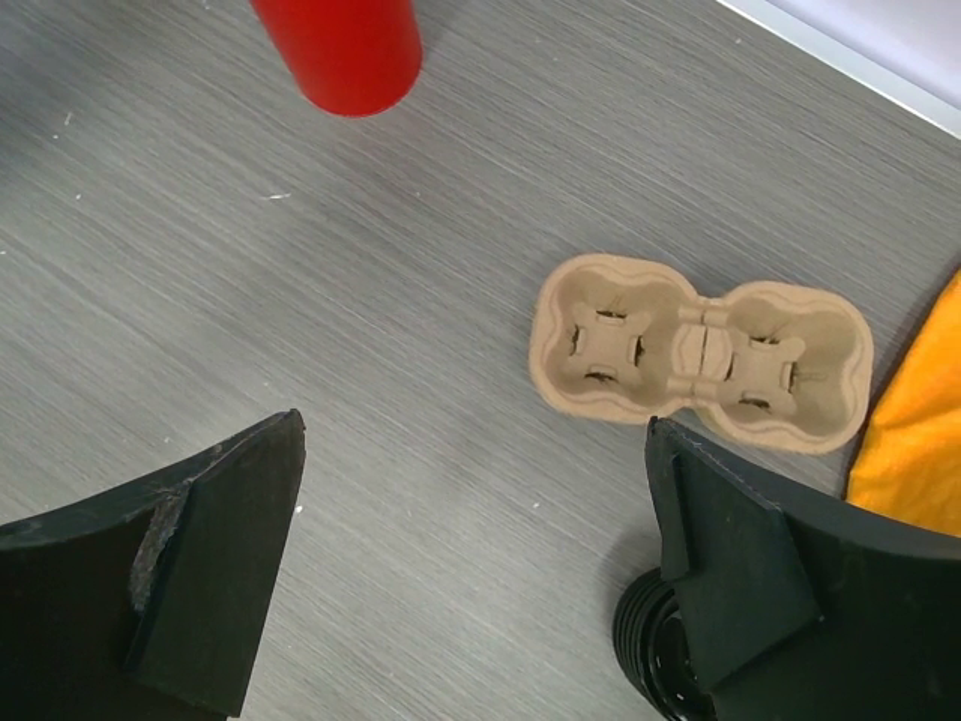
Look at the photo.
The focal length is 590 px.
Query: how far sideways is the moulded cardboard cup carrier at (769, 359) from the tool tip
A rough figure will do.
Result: Laterally, the moulded cardboard cup carrier lies away from the gripper tips by 20 centimetres to the right.
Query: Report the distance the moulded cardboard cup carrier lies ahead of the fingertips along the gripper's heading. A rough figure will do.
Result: In the gripper's forward direction, the gap from the tips to the moulded cardboard cup carrier measures 18 centimetres.
